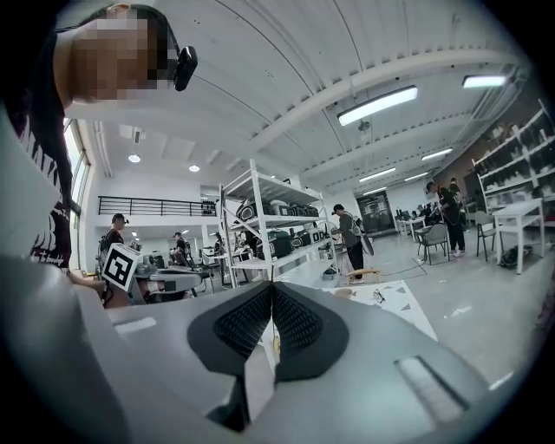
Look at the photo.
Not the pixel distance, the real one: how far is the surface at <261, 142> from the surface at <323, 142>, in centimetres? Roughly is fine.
Measured point to point, the surface at <261, 142> and the surface at <323, 142> are 134 cm apart.

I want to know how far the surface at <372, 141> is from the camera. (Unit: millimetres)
The range from the camera to the surface at <372, 141> is 2368 mm.

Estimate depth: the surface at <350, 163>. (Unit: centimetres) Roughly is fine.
The range from the camera to the surface at <350, 163> is 332 cm.

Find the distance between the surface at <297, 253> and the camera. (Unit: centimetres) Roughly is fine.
The distance between the lens and the surface at <297, 253> is 135 cm.

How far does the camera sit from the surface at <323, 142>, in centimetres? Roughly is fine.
The camera sees the surface at <323, 142> at a depth of 237 cm.

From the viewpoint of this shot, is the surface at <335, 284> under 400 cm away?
yes

